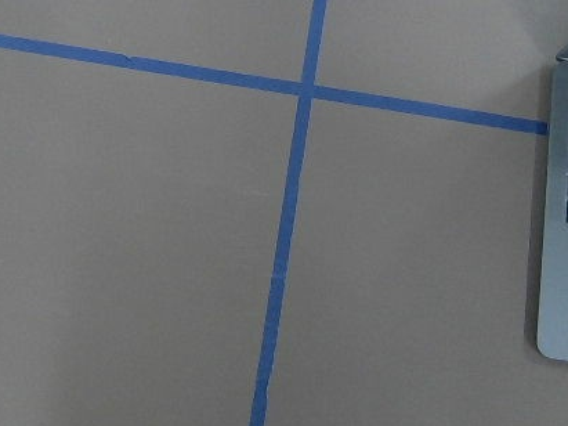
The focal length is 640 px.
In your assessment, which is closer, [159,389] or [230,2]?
[159,389]

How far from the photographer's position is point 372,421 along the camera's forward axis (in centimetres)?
44.8

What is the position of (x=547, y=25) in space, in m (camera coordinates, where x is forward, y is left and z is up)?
(0.490, -0.195, 0.139)

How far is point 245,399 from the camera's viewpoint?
1.448 feet

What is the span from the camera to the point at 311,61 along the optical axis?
0.471 m

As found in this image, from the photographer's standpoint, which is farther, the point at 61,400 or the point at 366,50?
the point at 366,50

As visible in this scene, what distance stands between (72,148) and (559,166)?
346mm

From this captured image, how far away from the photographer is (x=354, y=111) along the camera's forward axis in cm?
46.9

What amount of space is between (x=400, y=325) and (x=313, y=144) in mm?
140

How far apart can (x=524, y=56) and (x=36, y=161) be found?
364 mm

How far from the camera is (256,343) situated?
44.6cm

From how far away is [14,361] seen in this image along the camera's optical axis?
430mm

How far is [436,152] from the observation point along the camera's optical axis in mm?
471

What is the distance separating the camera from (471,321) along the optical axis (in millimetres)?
461

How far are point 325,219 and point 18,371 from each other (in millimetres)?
237

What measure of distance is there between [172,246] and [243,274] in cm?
5.4

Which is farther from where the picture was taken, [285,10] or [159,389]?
[285,10]

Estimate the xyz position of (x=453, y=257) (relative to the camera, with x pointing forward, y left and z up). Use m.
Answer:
(0.464, -0.118, -0.031)

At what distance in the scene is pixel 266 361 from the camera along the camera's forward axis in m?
0.445

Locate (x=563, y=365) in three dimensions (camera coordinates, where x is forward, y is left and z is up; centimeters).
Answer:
(46.3, -19.1, -10.5)

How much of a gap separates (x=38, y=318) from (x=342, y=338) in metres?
0.211
